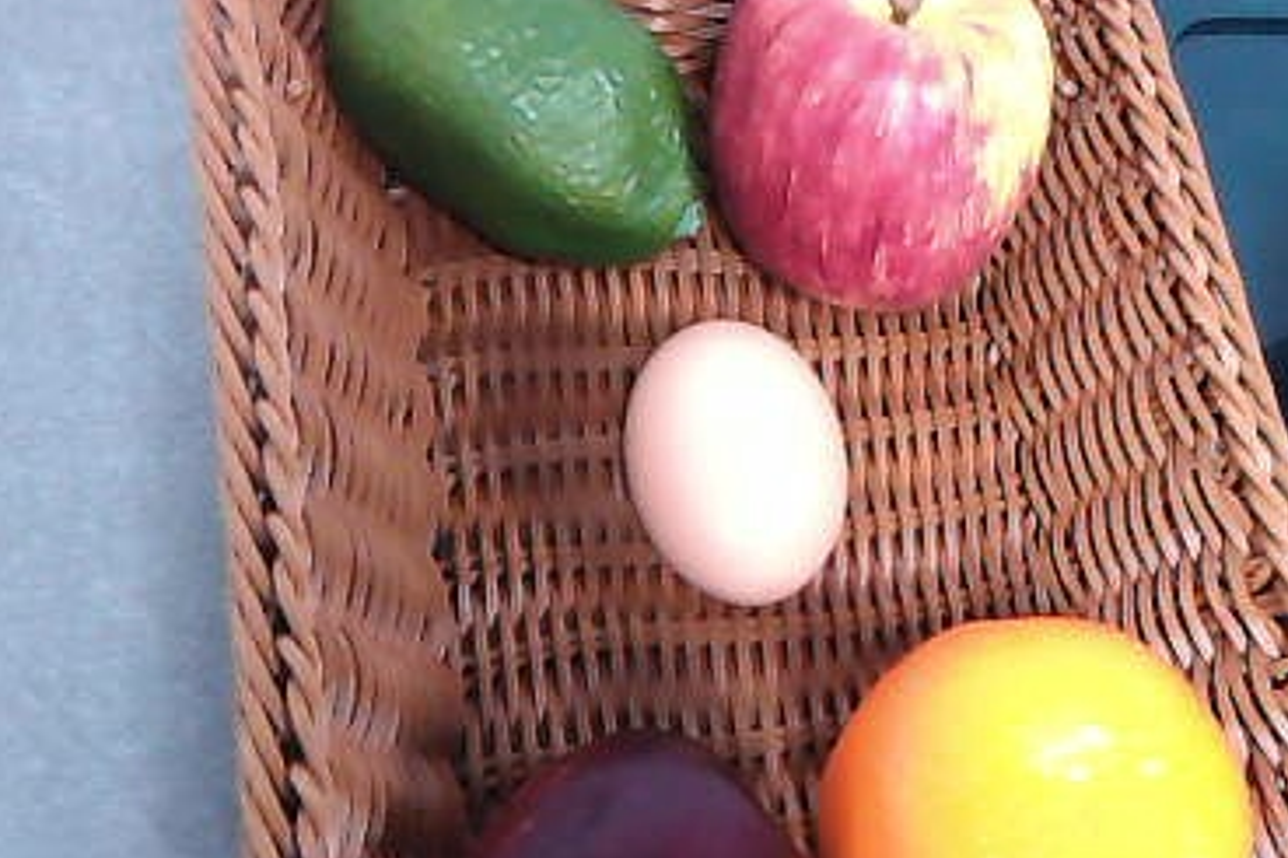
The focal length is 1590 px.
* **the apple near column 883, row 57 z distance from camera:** 305mm
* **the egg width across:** 43mm
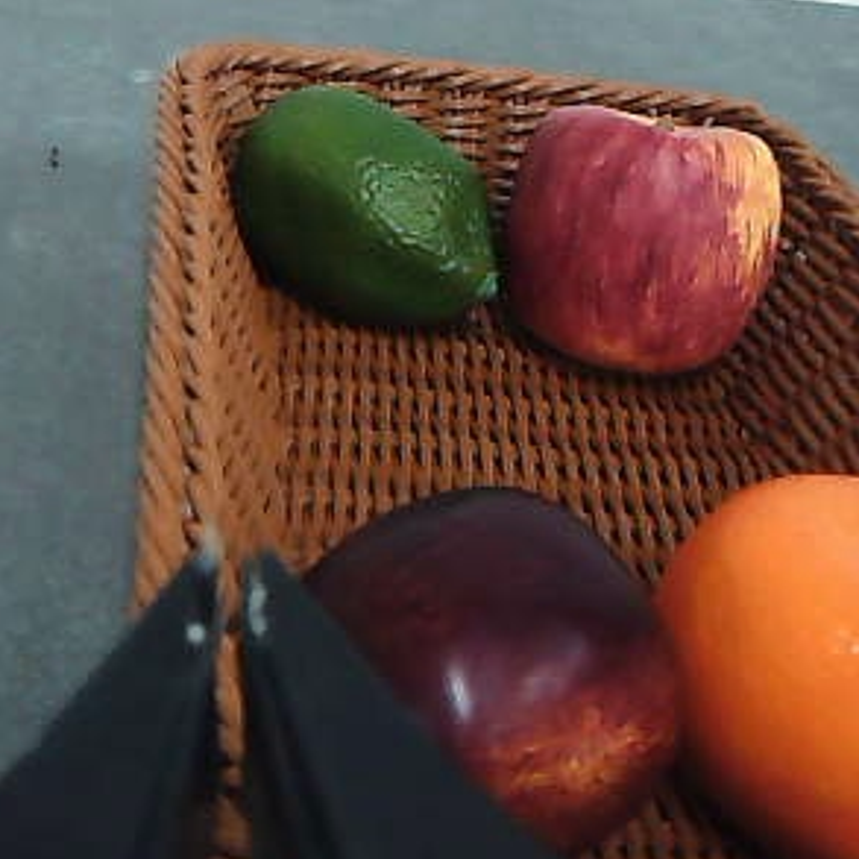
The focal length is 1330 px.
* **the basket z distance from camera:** 339mm
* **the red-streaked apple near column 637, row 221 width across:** 69mm
